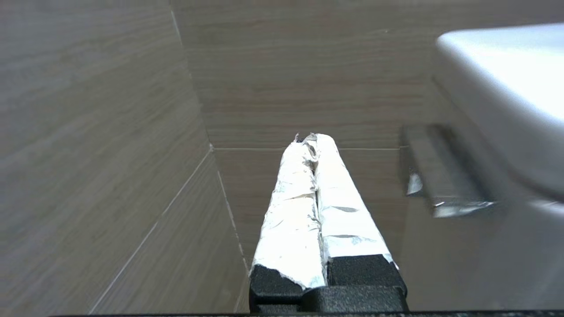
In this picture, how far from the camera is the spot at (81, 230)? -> 9.6 inches
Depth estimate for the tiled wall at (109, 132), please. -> 10.8 inches
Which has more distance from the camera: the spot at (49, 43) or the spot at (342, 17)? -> the spot at (342, 17)
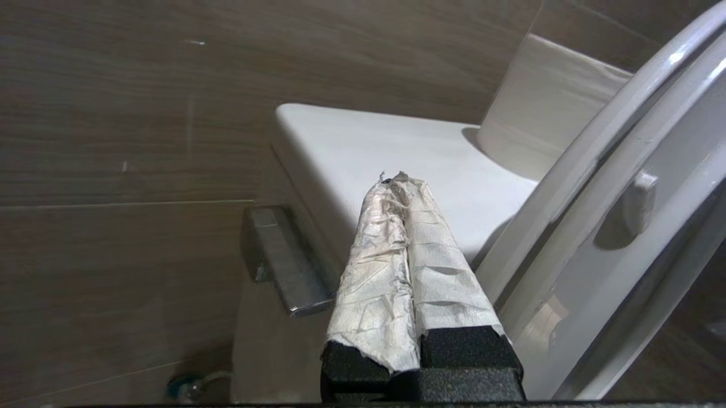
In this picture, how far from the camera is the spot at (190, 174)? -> 16.2 inches
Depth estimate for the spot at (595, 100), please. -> 11.7 inches
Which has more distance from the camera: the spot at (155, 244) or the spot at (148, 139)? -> the spot at (155, 244)
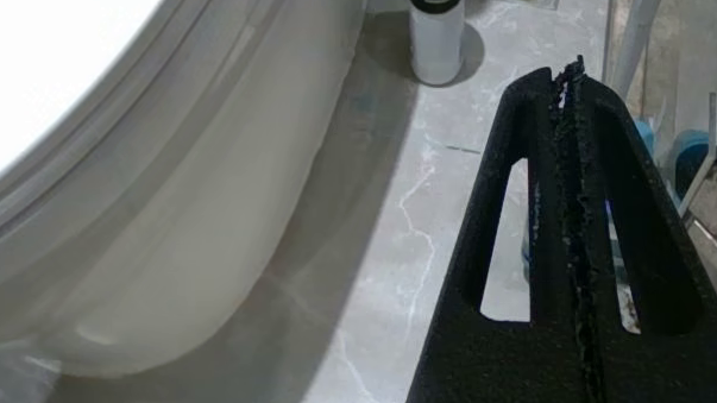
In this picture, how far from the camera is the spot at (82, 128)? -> 14.2 inches
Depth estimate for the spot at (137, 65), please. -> 14.7 inches
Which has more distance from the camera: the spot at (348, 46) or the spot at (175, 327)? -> the spot at (348, 46)
